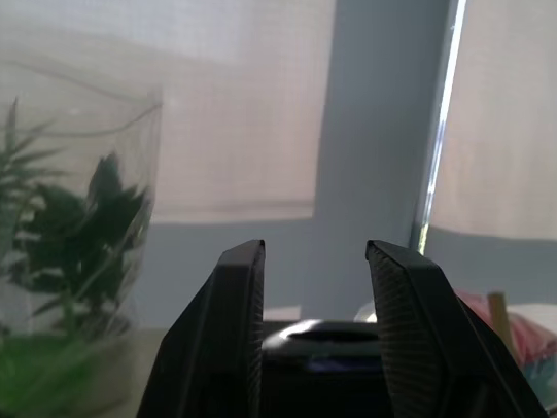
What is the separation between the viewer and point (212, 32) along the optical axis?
853 millimetres

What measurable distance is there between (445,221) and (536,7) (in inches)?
21.11

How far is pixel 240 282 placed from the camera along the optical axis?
0.074m

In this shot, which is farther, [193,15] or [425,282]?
[193,15]

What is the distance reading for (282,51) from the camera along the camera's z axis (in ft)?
2.954

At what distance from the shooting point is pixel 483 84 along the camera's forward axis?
956 mm

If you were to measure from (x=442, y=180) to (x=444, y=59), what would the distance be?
0.946 ft

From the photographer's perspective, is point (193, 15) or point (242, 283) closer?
point (242, 283)

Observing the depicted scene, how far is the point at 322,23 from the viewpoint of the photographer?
0.907 m

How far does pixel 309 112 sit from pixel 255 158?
16.4 centimetres

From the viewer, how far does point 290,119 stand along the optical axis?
3.068 ft

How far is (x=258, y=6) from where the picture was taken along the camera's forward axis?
87.1 centimetres

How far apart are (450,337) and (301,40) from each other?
0.929m

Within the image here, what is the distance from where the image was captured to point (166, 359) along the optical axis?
0.063m

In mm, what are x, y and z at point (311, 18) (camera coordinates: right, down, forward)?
(72, -420, 900)

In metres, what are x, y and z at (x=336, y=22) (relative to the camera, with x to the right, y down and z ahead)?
(0.128, -0.417, 0.913)

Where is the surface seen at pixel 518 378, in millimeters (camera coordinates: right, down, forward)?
(38, 27, 62)

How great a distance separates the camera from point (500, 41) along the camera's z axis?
3.071 ft

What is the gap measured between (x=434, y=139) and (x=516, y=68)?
25.0 centimetres

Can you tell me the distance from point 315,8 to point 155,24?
0.343 meters
